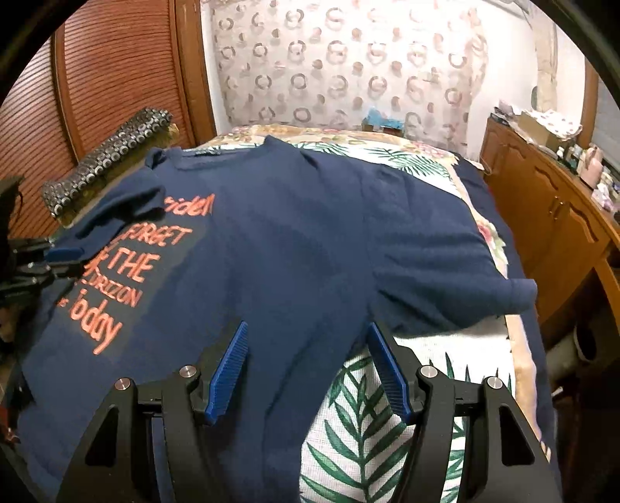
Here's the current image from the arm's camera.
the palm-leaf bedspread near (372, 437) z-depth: 9.0 centimeters
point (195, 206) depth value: 23.1 centimeters
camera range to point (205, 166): 31.3 centimeters
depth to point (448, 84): 117.8 centimeters
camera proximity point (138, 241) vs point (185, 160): Point (138, 241)
